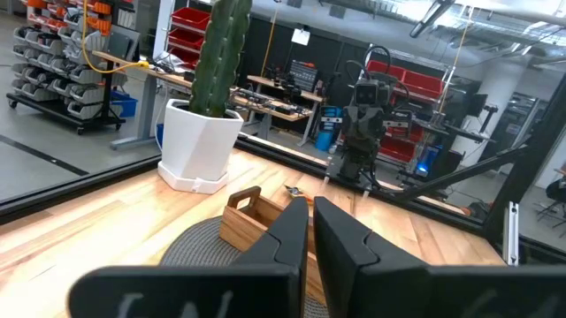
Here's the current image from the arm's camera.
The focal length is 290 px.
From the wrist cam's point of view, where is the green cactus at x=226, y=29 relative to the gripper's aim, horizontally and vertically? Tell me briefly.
Move the gripper 10 cm left and 10 cm up.
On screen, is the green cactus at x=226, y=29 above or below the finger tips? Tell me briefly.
The green cactus at x=226, y=29 appears above the finger tips in the image.
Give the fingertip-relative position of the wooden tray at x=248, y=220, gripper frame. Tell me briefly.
Looks like 6 cm left, 14 cm down and 23 cm forward.
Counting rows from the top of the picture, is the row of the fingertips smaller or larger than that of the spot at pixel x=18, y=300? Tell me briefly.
The row number is smaller for the fingertips.
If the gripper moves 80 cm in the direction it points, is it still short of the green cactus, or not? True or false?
false
